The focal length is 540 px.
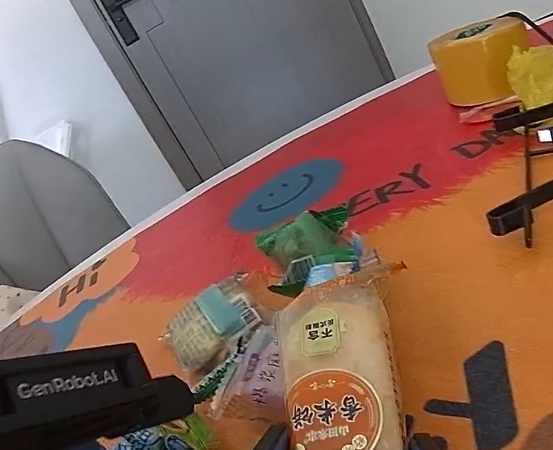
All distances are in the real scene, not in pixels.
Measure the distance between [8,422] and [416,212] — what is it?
0.803 ft

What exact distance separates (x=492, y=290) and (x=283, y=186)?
23.5cm

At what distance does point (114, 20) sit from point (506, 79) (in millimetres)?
1674

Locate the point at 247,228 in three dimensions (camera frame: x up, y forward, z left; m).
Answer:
(-0.002, 0.396, 0.021)

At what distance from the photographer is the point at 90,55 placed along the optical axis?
176.1 centimetres

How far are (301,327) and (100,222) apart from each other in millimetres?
866

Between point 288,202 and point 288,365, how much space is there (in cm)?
25.8

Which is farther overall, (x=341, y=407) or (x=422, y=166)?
(x=422, y=166)

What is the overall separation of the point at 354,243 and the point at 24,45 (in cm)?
185.3

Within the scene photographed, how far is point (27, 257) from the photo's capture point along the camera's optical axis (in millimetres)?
946

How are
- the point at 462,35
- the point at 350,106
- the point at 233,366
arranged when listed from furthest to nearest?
1. the point at 350,106
2. the point at 462,35
3. the point at 233,366

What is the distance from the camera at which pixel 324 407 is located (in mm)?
129

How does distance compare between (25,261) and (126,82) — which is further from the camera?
(126,82)

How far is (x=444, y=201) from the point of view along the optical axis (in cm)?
29.7

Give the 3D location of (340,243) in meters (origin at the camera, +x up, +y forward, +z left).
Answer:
(-0.009, 0.266, -0.032)

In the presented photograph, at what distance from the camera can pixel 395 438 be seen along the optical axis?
0.12 meters

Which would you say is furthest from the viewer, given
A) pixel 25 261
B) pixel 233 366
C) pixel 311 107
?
pixel 311 107

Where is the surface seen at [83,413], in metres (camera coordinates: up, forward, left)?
(-0.048, 0.131, 0.053)

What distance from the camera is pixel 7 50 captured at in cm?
168.1

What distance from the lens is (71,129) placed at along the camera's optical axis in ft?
6.02

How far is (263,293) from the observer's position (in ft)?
1.02

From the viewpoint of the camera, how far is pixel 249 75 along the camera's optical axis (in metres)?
1.90

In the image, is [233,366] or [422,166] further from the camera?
[422,166]
